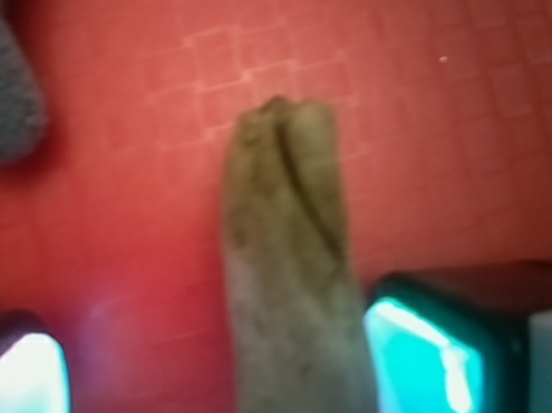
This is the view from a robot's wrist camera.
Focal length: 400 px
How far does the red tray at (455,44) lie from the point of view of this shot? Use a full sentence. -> In this image, the depth of the red tray at (455,44) is roughly 0.076 meters.
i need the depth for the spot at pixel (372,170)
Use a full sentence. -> In camera coordinates, the spot at pixel (372,170) has a depth of 0.073 meters.
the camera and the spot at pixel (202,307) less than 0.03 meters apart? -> no
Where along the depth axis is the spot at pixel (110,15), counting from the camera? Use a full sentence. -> Seen from the camera, the spot at pixel (110,15) lies at a depth of 0.067 meters.
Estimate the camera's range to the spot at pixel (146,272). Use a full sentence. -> From the viewpoint of this photo, the spot at pixel (146,272) is 0.066 meters away.
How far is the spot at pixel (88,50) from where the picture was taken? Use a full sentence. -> The distance from the camera to the spot at pixel (88,50) is 0.066 meters.
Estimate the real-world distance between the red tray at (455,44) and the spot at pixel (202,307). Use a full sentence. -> The vector from the red tray at (455,44) to the spot at pixel (202,307) has a length of 0.067 meters.
